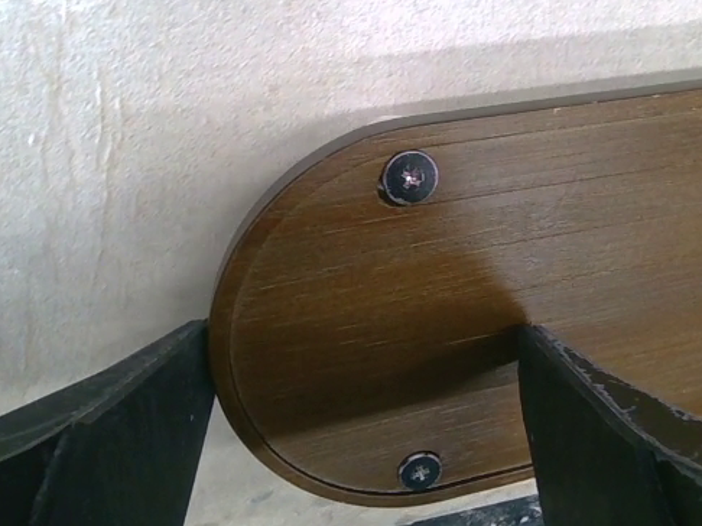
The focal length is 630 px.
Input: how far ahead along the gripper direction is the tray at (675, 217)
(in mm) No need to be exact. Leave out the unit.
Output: 23
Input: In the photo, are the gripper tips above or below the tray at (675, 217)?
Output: below
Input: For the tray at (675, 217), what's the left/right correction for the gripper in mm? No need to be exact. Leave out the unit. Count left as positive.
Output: -75
